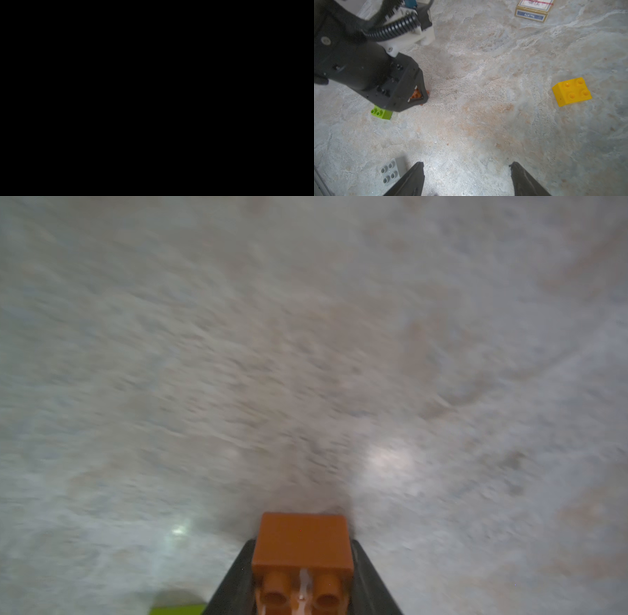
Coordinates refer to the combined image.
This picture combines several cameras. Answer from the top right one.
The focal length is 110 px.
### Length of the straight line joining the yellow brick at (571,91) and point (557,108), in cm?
They're about 2.9 cm apart.

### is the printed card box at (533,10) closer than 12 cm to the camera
No

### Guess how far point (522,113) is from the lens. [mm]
About 185 mm.

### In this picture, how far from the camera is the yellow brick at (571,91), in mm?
Around 159 mm.

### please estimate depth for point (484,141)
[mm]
Maybe 188 mm.

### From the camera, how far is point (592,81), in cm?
It's roughly 17.4 cm from the lens.

